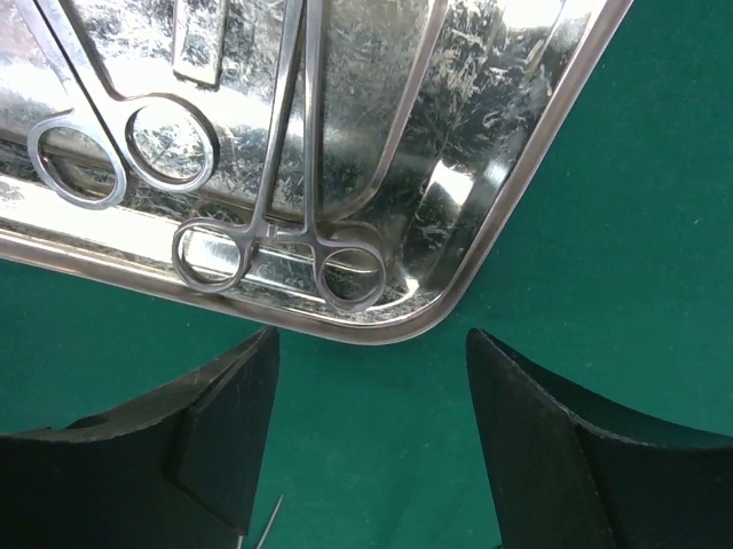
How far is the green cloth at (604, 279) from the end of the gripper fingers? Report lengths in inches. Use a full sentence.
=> From the fingertips, the distance to the green cloth comes to 3.3 in.
